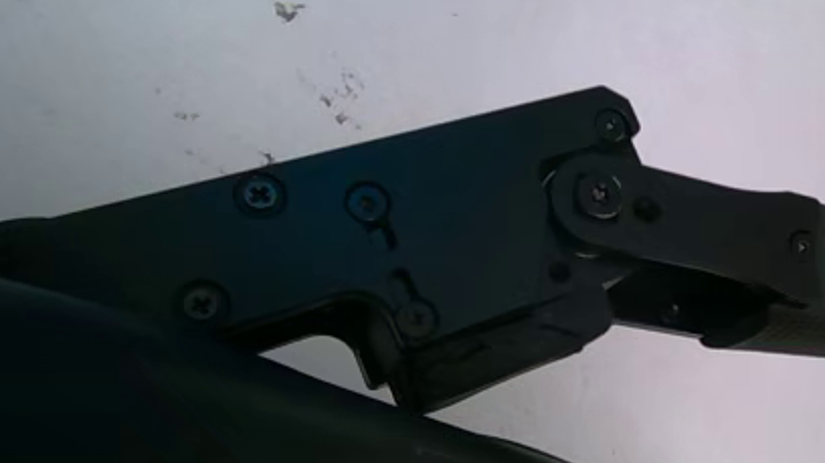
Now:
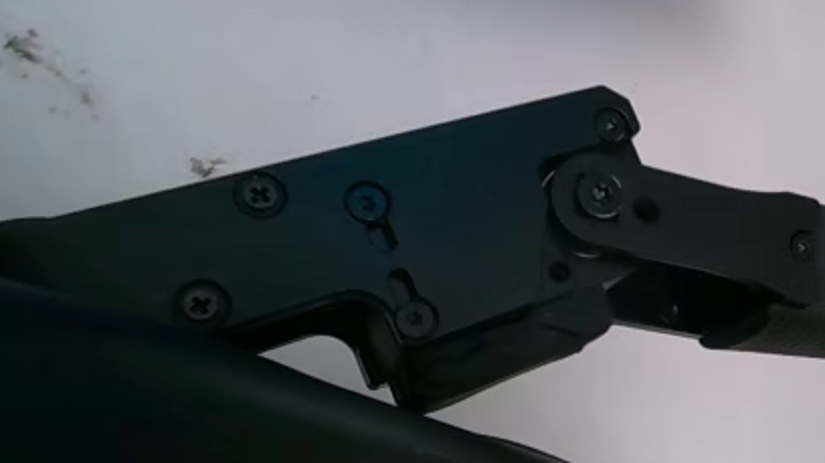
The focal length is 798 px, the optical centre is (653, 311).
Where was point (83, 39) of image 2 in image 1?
out of view
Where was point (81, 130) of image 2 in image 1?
out of view
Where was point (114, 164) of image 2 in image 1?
[209, 8]
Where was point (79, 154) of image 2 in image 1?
out of view
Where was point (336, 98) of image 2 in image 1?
out of view
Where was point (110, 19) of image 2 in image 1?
out of view
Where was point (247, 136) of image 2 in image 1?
out of view
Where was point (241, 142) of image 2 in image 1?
out of view
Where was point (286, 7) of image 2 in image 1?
out of view
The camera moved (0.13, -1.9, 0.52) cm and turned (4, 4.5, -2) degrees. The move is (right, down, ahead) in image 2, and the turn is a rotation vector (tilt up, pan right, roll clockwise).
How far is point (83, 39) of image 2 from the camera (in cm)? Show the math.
In image 1: out of view, so can't triangulate
Estimated depth ~ 10.7 cm
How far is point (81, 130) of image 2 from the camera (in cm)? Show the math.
In image 1: out of view, so can't triangulate
Estimated depth ~ 10.7 cm
